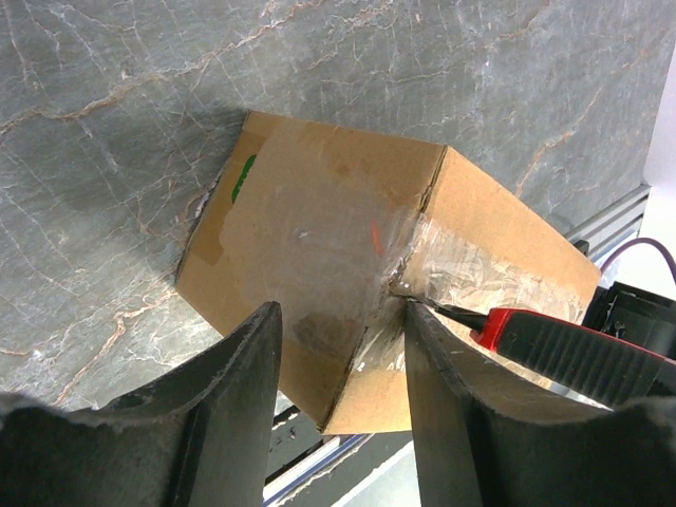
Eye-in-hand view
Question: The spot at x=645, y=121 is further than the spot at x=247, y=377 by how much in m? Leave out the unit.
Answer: 0.467

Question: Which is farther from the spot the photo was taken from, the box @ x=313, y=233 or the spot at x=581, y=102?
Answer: spot at x=581, y=102

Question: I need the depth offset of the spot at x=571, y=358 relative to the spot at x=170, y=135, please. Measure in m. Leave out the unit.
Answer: -0.070

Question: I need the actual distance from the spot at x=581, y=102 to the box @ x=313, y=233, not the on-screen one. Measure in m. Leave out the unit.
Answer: 0.388

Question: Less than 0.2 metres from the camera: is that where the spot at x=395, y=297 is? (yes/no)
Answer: yes

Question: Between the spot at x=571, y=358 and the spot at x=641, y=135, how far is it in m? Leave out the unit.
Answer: 0.568

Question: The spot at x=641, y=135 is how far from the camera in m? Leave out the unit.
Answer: 0.564

